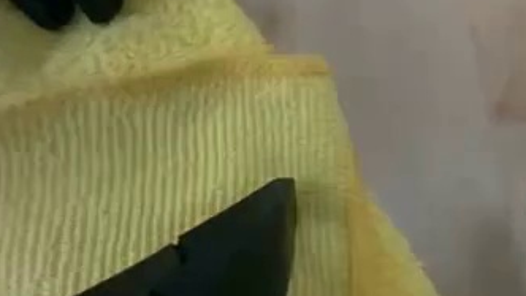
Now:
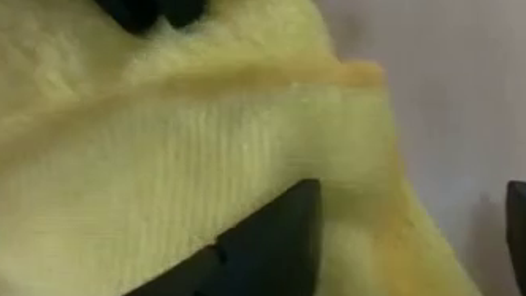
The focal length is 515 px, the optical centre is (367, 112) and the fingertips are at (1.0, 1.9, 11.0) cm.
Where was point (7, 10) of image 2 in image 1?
out of view
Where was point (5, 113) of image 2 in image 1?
out of view
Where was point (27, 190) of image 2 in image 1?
out of view
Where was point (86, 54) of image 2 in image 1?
out of view
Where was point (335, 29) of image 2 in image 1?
[258, 23]
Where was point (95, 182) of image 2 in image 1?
[19, 178]
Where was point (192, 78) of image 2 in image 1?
[117, 73]
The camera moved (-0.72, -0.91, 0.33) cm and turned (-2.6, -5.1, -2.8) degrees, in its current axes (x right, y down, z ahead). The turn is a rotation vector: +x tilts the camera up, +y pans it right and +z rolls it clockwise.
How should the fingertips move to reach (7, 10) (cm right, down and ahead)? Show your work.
In image 1: out of view, so can't triangulate
Depth by eye ≈ 11.2 cm
Right of the camera = (x − centre x) × depth ÷ focal length = (7 − 367) × 11.2 ÷ 515 = -7.8 cm
Down from the camera = (y − centre y) × depth ÷ focal length = (10 − 112) × 11.2 ÷ 515 = -2.2 cm
Offset = (right, down, depth) − fingertips = (-7.8, -2.2, 11.2) − (1.0, 1.9, 11.0) = (-8.8, -4.1, 0.2) cm
Between the fingers? no
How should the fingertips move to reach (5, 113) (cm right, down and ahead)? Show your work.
In image 1: out of view, so can't triangulate
Depth by eye ≈ 10.7 cm
Right of the camera = (x − centre x) × depth ÷ focal length = (5 − 367) × 10.7 ÷ 515 = -7.5 cm
Down from the camera = (y − centre y) × depth ÷ focal length = (113 − 112) × 10.7 ÷ 515 = 0.0 cm
Offset = (right, down, depth) − fingertips = (-7.5, 0.0, 10.7) − (1.0, 1.9, 11.0) = (-8.5, -1.9, -0.3) cm
Between the fingers? no
